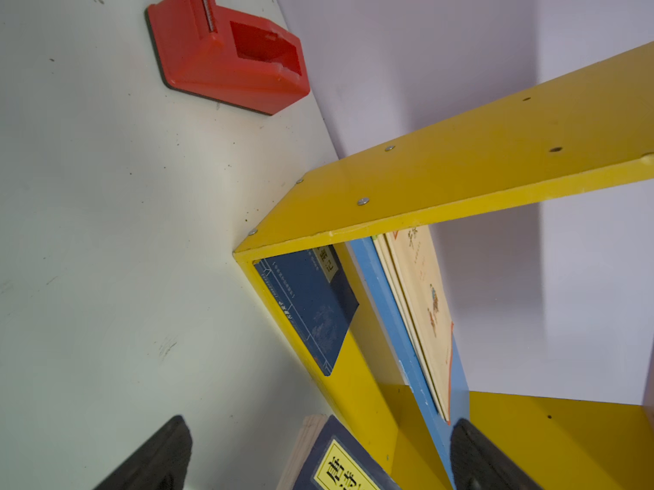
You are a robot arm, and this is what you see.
### If the red tape dispenser were slid straight toward the cream book seen at column 396, row 243, would it move right or left across the image? Answer in JSON.
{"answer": "right"}

### If the photo were read like a map with north at the top, which of the cream book seen at column 396, row 243 or the navy book seen at column 333, row 482 would be further south? Answer in JSON.
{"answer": "the navy book"}

### Name the side of the cream book seen at column 396, row 243 where the red tape dispenser isn't, right or left. Answer in JSON.
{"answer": "right"}

